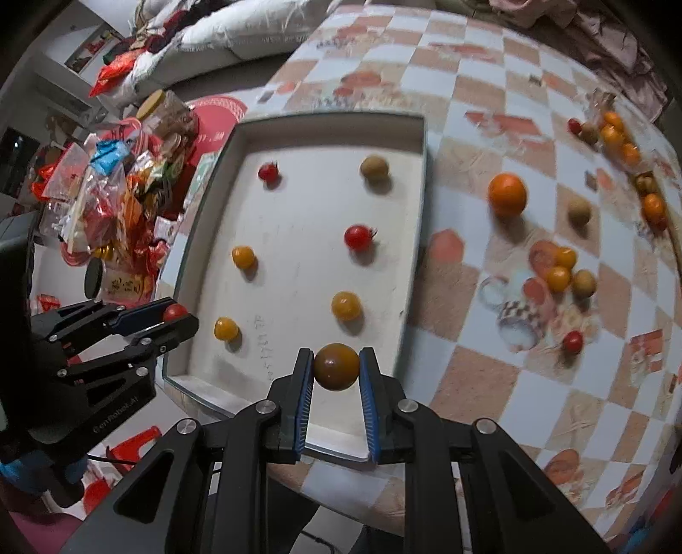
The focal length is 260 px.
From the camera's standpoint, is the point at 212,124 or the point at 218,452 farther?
the point at 212,124

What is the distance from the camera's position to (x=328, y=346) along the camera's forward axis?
12.3 centimetres

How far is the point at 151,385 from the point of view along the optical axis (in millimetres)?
108

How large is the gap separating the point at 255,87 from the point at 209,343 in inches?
57.13

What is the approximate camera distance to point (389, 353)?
0.657 ft

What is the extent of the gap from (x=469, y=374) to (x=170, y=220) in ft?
1.989

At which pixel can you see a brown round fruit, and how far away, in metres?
(335, 366), 0.110 metres

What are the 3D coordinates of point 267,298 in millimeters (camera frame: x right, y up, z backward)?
(-60, -7, -231)

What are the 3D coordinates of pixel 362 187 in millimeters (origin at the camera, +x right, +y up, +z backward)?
(25, 94, -226)

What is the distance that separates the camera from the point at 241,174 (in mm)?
266

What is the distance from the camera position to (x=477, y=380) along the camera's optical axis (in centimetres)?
18.1

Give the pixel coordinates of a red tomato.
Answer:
(572,341)

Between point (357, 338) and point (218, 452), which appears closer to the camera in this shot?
point (218, 452)

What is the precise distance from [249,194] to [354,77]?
0.207m

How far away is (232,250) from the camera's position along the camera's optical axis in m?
0.229

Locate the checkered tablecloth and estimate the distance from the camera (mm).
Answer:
(533, 374), 167 mm

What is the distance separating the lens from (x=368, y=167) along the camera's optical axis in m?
0.206

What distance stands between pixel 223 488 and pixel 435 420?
0.059 metres

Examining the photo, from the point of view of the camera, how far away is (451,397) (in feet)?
0.607

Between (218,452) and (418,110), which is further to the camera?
(418,110)
